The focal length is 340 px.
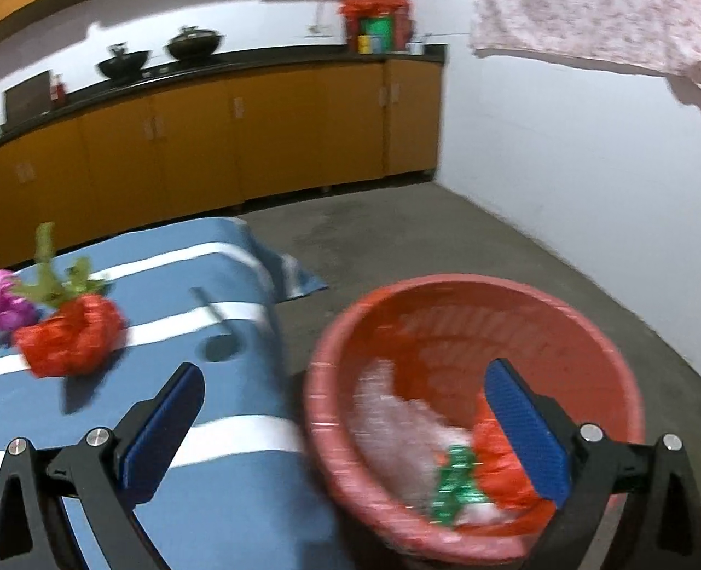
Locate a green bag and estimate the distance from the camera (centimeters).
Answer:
(456, 480), 31.0 centimeters

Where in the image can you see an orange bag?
(499, 464)

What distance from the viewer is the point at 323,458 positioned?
18.7cm

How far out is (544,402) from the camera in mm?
79

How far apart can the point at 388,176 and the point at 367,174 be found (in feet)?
0.424

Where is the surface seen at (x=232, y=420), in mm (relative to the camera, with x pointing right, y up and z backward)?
(-78, -91, -203)

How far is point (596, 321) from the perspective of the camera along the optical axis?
96.1cm

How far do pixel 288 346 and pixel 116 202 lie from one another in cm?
117.1

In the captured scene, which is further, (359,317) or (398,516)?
(359,317)

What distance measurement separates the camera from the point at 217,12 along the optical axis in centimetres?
137.5

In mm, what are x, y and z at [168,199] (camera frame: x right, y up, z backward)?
(-884, 409, -1435)

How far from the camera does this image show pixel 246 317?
0.973ft

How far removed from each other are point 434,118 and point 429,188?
42.1cm

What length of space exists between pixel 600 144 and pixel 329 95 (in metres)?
1.237

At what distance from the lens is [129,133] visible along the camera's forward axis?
1.180m

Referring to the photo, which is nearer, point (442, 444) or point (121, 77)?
point (442, 444)

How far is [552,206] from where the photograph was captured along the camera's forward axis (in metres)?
1.242

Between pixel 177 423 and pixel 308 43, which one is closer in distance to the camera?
pixel 177 423

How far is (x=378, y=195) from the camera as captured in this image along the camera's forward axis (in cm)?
183.7
